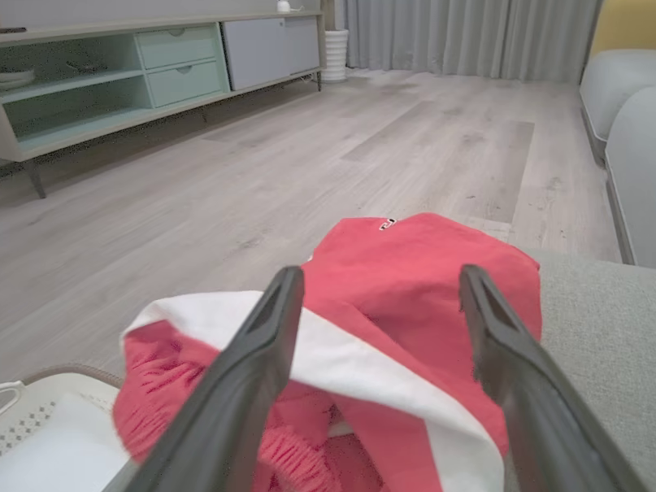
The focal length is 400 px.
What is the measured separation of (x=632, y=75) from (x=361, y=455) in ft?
5.94

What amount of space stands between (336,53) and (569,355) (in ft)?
10.40

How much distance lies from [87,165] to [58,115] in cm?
23.0

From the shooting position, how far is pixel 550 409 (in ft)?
0.21

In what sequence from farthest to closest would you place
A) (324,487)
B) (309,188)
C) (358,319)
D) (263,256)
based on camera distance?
(309,188)
(263,256)
(358,319)
(324,487)

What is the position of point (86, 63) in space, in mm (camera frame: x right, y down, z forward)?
(-982, -749, 1728)

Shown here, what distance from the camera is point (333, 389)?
165 millimetres

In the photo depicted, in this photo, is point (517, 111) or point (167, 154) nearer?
point (167, 154)

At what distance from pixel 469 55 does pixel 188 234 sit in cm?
304.8

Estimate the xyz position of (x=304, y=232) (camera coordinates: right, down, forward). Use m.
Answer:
(-0.064, -0.037, 1.157)

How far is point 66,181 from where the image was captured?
5.183ft

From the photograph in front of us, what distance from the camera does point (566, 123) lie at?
2003 mm

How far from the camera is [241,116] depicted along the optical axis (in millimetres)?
2304

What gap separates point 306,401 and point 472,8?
3.71 metres

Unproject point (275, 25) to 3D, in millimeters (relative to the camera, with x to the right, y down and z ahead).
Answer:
(-285, -1225, 2252)

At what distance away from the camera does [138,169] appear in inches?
65.21

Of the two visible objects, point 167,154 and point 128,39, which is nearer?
point 128,39

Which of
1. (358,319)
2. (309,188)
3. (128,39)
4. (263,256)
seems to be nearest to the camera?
(358,319)

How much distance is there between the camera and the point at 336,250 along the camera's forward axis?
0.24 meters

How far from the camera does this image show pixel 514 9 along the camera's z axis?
115.68 inches

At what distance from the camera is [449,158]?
1.61 meters

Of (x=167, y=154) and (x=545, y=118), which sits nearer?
(x=167, y=154)

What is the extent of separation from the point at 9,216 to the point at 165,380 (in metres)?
1.50
